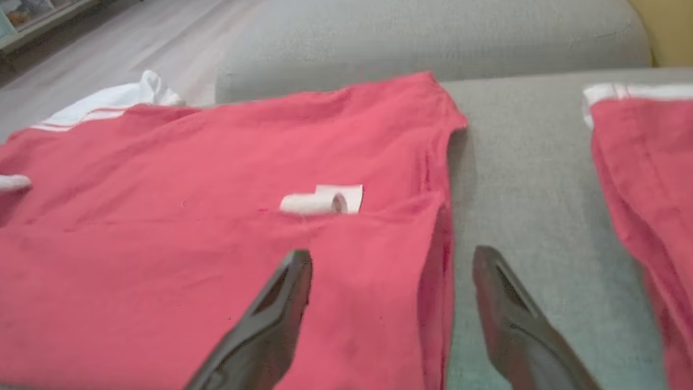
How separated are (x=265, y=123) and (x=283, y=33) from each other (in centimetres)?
30.4

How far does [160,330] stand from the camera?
16.3 centimetres

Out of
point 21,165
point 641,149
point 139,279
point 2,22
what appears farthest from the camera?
point 2,22

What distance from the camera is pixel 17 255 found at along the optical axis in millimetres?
212

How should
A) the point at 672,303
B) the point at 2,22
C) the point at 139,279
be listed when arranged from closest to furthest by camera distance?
the point at 672,303 → the point at 139,279 → the point at 2,22

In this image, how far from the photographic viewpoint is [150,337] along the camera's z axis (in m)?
0.16

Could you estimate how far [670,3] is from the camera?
0.41 m

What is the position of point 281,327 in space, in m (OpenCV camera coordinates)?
(-0.014, 0.028, 0.083)

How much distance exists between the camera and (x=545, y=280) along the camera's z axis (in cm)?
15.0

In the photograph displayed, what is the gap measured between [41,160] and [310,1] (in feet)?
1.38

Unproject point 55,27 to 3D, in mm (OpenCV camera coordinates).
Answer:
(-1795, -1035, 2674)

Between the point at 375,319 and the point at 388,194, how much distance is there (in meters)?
0.08

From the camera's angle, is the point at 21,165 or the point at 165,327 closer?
the point at 165,327

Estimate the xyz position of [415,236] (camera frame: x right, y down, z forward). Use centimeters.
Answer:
(2.7, 1.6, 15.1)

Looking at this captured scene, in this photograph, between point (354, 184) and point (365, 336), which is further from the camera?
point (354, 184)

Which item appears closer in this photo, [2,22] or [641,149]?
[641,149]

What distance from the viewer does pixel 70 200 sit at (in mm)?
264

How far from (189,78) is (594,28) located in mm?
1405

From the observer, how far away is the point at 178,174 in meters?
0.26

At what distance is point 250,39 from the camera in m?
0.57

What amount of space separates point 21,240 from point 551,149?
0.29 metres

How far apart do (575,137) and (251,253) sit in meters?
0.19

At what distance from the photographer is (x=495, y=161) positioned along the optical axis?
212 millimetres
